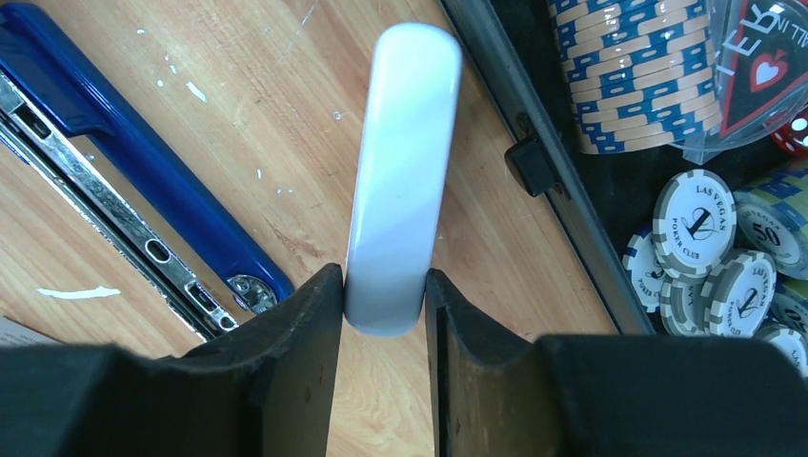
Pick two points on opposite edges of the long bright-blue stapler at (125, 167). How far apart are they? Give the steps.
Real span ≈ 3.8 cm
Edges: (79, 211), (159, 137)
Span in pixels = sqrt((159 - 79)^2 + (211 - 137)^2) = 109 px
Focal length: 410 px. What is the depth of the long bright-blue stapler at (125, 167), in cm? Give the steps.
Depth = focal length * real span / span in pixels = 410 * 3.8 / 109 = 14.3 cm
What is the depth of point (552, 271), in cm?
19.5
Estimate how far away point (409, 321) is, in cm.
14.1
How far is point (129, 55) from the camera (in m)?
0.15
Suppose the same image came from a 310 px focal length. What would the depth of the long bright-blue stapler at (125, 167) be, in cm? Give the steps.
Depth = focal length * real span / span in pixels = 310 * 3.8 / 109 = 10.8 cm
